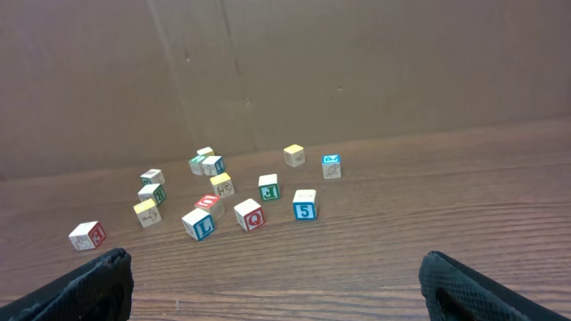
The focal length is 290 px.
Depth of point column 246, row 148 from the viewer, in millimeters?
659
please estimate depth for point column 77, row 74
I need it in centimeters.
63.8
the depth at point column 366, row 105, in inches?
22.8
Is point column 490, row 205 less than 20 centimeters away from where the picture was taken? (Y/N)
N
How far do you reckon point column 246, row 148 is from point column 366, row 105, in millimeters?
274
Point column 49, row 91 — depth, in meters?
0.672
